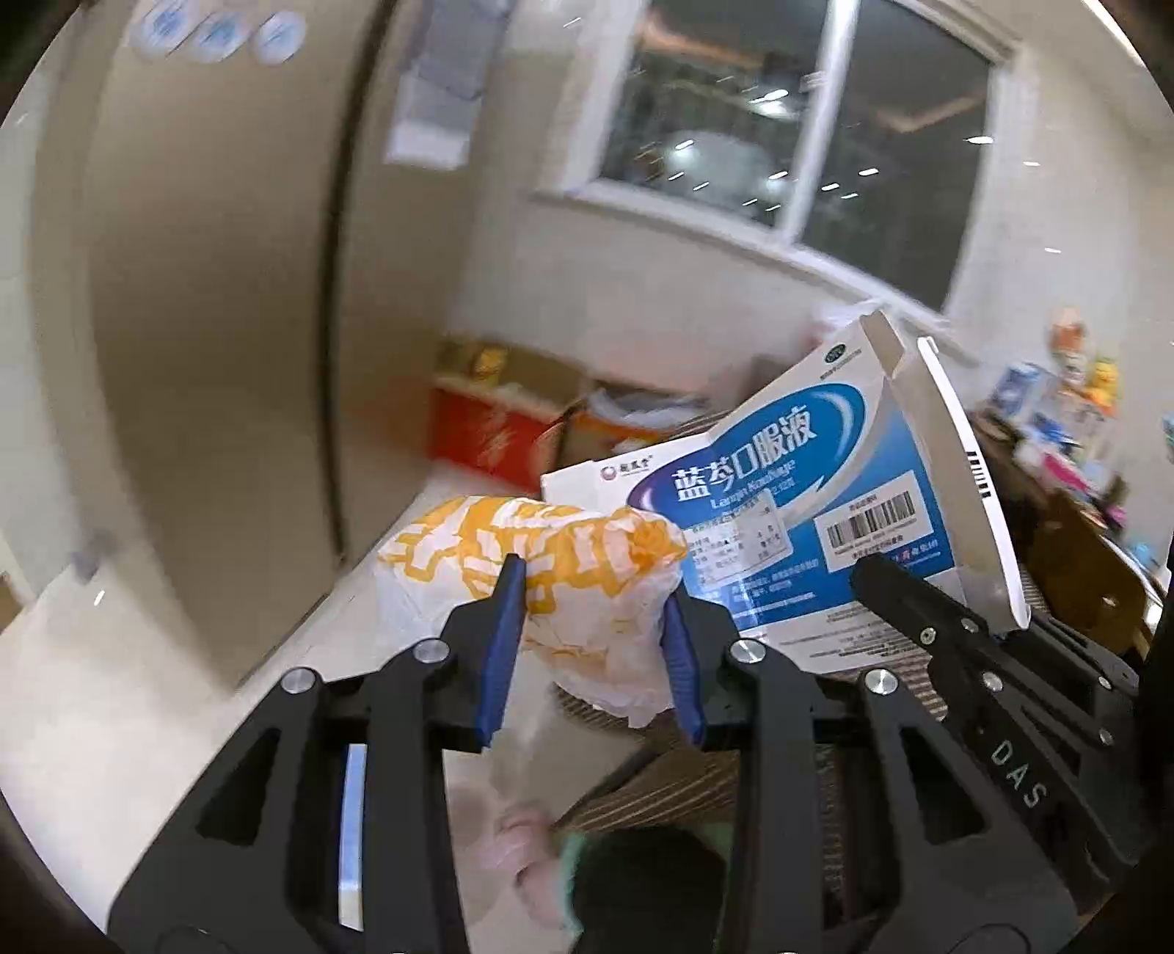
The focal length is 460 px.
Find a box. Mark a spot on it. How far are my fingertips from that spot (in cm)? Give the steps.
Where the fingertips would meet: pixel (589, 572), depth ≈ 13.1 cm
Box: pixel (499, 398), depth ≈ 128.3 cm
Ahead = object depth - fingertip depth = 128.3 - 13.1 = 115.2 cm
Right of the fingertips ≈ -26.0 cm
Down from the fingertips ≈ -19.4 cm
Total distance = √(ahead² + right² + down²) = √(115.2² + (-26.0)² + (-19.4)²) = 119.7 cm
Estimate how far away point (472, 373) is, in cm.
133.8
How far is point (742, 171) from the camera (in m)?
1.179
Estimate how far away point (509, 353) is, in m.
1.483
